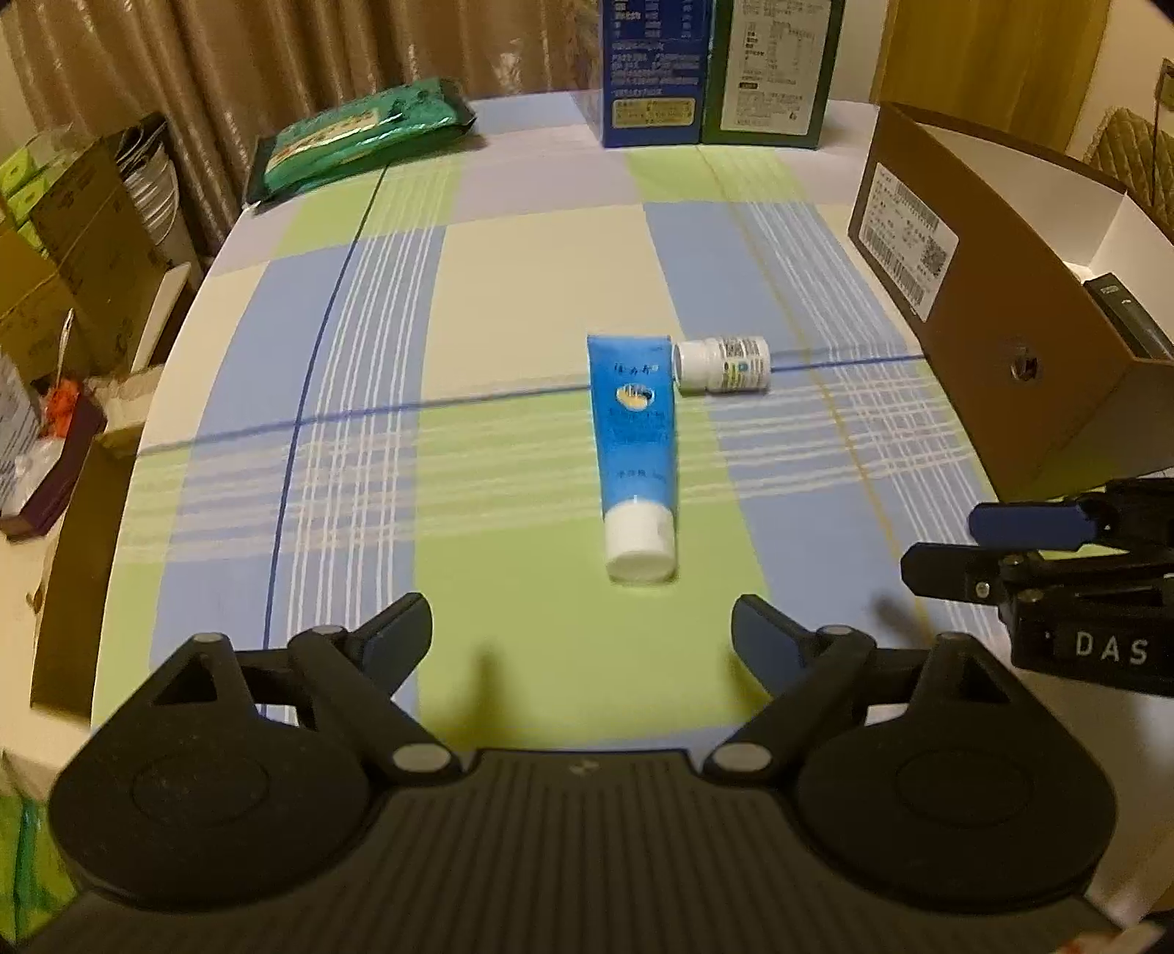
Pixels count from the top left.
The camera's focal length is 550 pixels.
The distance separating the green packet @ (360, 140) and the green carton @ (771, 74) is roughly 36.8 cm.
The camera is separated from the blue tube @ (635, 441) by 22.9 cm.
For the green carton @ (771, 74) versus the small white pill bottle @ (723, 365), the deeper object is the green carton.
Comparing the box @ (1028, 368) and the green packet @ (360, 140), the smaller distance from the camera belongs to the box.
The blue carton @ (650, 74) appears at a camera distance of 36.5 cm.
